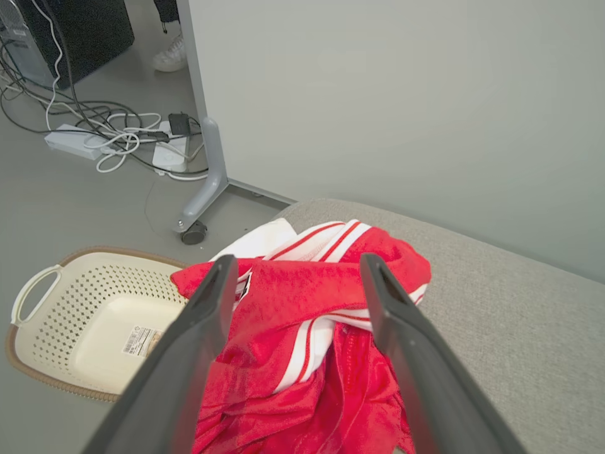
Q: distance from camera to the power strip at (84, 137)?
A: Around 0.987m
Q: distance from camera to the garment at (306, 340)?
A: Around 0.190m
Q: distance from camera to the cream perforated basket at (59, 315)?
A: Around 0.510m
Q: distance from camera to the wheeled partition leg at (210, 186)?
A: Around 0.766m
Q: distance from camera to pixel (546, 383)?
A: Around 0.256m
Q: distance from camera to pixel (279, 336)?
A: Around 0.189m
